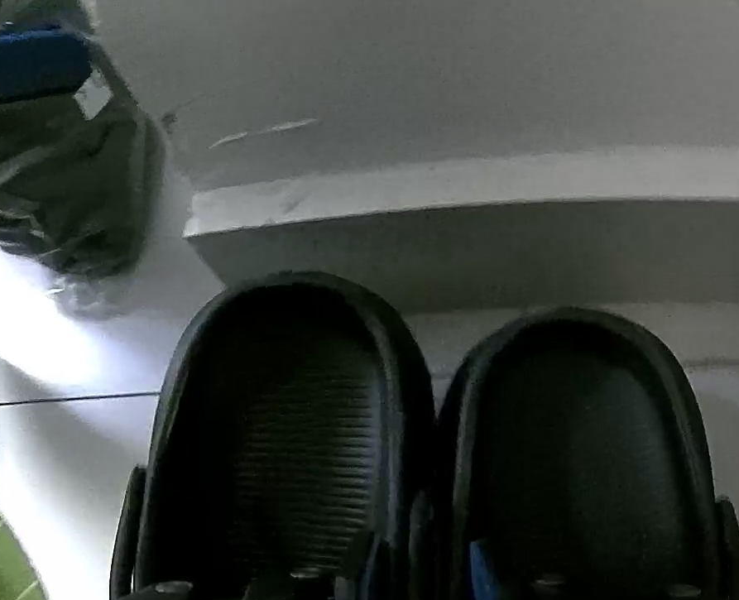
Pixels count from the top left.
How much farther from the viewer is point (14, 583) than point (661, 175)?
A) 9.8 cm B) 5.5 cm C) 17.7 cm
B)

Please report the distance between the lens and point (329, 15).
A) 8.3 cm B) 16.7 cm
B)

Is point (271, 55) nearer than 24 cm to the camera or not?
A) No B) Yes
B)

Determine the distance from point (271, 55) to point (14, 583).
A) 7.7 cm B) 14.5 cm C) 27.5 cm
C)

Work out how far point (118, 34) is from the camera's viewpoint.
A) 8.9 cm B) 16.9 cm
B)

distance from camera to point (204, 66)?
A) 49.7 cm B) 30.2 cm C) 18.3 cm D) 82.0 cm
C)

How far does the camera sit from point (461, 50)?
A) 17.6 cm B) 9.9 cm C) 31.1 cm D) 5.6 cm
A)

